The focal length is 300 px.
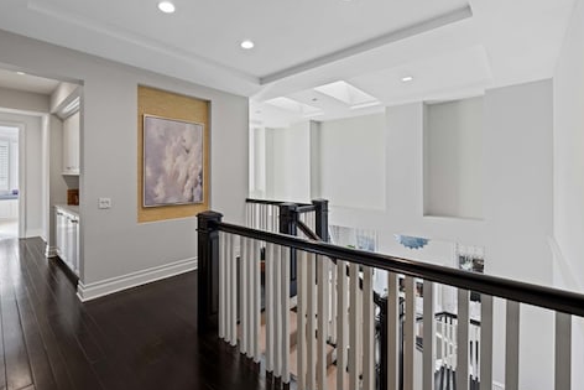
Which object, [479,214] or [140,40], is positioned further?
[479,214]

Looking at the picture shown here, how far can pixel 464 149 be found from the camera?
6325mm

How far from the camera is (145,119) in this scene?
3.65 m

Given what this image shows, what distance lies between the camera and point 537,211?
16.1 feet

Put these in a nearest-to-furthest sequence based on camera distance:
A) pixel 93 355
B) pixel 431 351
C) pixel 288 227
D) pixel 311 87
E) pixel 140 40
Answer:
pixel 431 351 < pixel 93 355 < pixel 140 40 < pixel 288 227 < pixel 311 87

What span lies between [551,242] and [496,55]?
8.99 ft

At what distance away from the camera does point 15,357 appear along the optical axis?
2.15m

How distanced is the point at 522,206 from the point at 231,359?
4.90 m

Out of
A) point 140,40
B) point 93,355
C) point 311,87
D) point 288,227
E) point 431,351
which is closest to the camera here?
point 431,351

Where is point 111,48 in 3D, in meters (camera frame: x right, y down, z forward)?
(-1.93, -1.56, 2.96)

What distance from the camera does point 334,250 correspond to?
5.63 ft

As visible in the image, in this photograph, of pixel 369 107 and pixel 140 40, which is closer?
pixel 140 40

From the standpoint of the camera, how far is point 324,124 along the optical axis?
8.84 m

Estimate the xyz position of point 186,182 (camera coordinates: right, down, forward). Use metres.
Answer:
(-1.53, -0.19, 4.19)

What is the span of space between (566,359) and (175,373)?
209cm

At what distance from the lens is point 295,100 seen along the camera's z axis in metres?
6.80

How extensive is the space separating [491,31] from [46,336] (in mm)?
4728

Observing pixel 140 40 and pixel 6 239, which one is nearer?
pixel 140 40

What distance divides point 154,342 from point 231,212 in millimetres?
2550

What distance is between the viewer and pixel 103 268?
330 centimetres

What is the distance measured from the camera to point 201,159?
4.40m

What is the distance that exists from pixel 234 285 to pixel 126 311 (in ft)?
4.53

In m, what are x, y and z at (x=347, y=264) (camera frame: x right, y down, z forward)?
(0.31, 0.39, 1.84)
